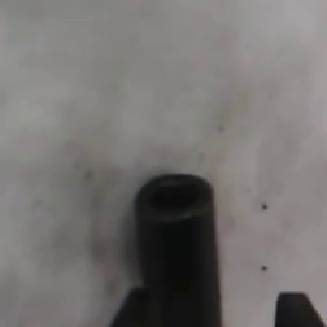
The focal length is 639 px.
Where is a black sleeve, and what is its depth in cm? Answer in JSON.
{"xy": [181, 274], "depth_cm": 14.1}
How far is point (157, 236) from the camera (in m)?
0.137
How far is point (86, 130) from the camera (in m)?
0.131
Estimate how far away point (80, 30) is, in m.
0.125
